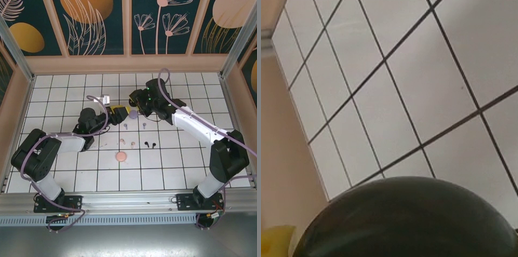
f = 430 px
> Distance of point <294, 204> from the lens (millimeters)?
733
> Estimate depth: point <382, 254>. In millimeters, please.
78
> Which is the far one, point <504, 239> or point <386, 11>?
point <386, 11>
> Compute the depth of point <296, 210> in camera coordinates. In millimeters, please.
730
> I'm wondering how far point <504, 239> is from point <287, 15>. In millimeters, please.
631
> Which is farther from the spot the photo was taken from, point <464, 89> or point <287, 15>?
point <287, 15>
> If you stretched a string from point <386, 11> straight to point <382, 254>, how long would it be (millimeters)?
377
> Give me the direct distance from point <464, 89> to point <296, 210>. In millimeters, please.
462
